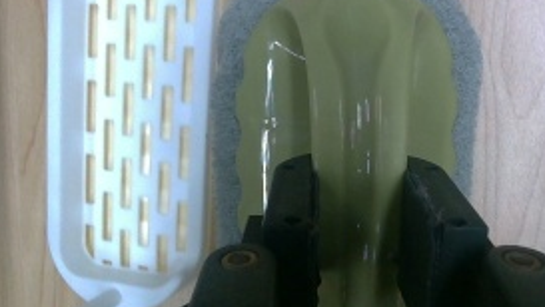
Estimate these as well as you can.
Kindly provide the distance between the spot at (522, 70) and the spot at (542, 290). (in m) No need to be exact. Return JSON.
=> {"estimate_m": 0.12}
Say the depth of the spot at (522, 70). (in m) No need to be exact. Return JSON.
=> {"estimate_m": 0.16}
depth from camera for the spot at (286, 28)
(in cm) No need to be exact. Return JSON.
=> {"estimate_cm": 11}
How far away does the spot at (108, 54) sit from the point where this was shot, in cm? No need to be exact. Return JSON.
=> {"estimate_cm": 19}
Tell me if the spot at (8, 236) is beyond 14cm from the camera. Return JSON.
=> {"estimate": true}
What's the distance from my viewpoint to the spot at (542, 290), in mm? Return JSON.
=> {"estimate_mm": 60}
